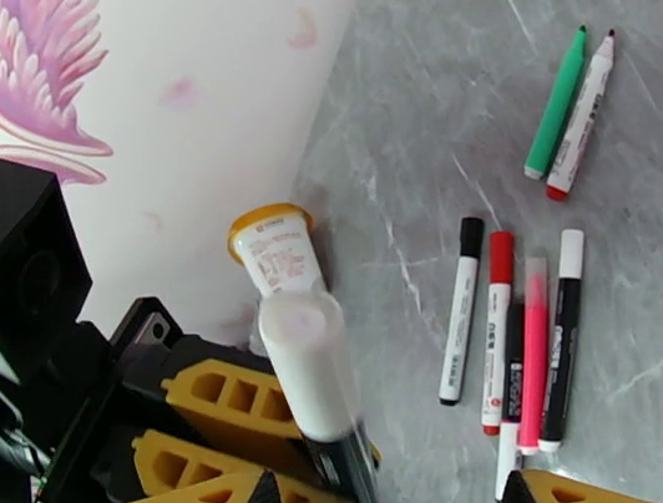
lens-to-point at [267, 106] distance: 69cm
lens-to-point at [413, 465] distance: 41cm
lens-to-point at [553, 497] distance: 7cm
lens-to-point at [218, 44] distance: 63cm
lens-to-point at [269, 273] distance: 54cm
